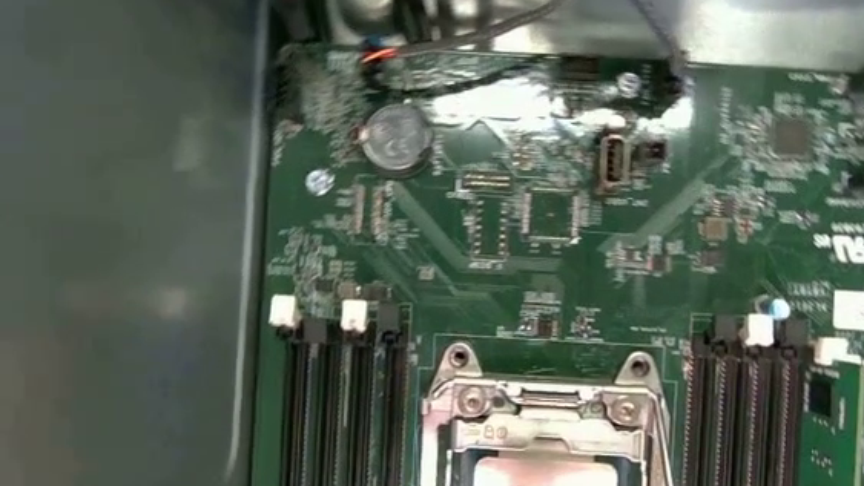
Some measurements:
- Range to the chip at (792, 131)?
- Relative to the camera, the chip at (792, 131) sits at a depth of 18.9 cm.
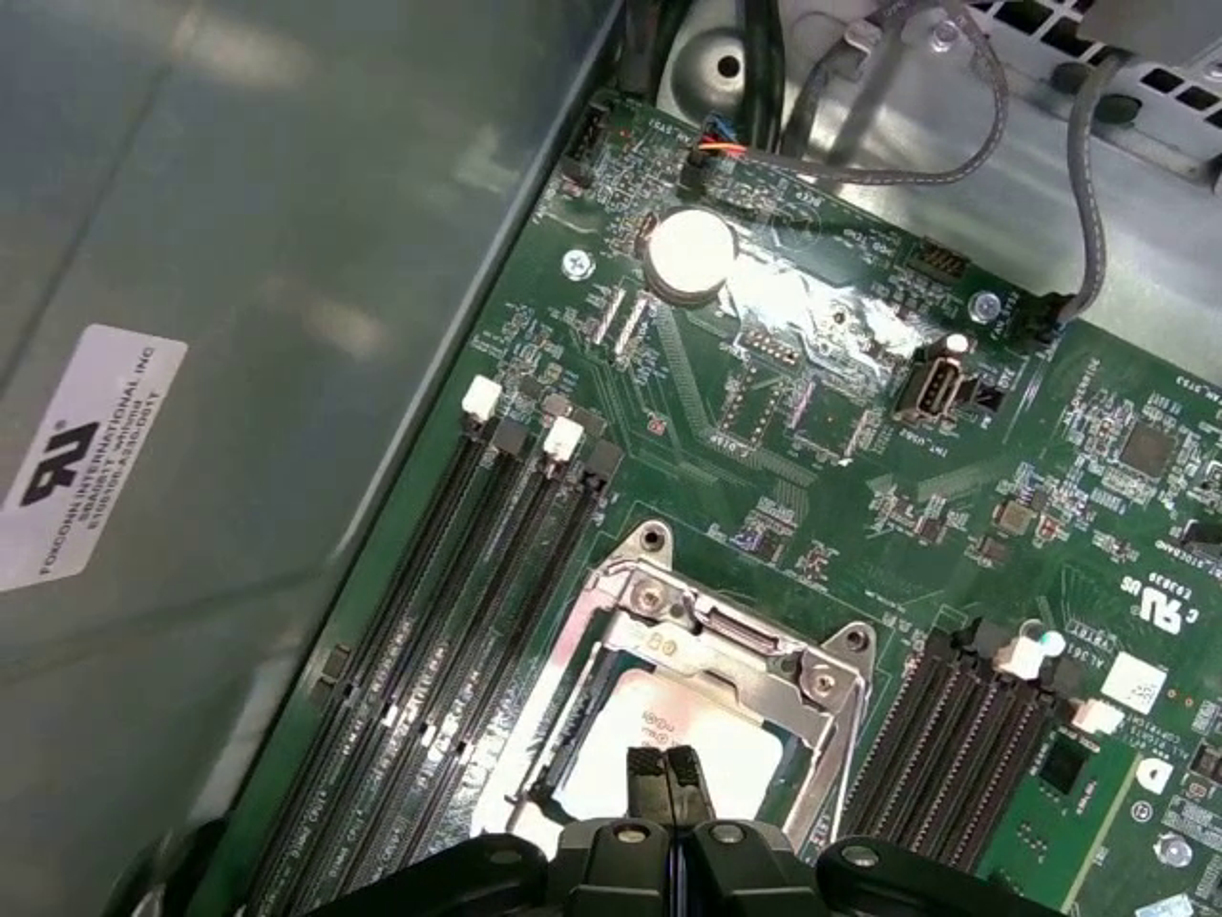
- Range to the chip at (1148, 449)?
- Relative to the camera, the chip at (1148, 449) sits at a depth of 18.5 cm.
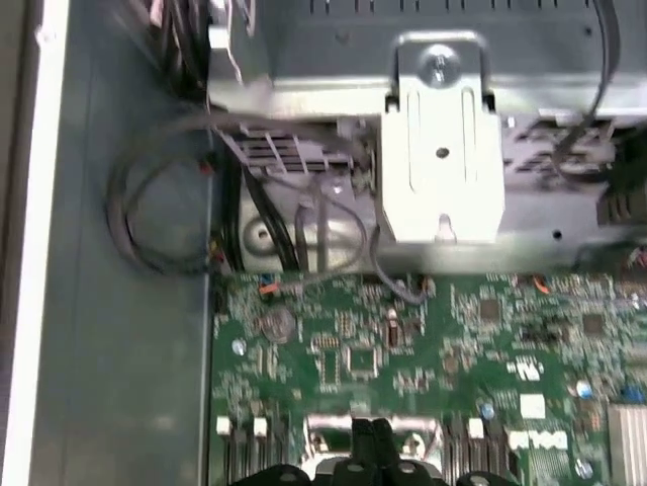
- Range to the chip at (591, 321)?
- Relative to the camera, the chip at (591, 321) sits at a depth of 23.3 cm.
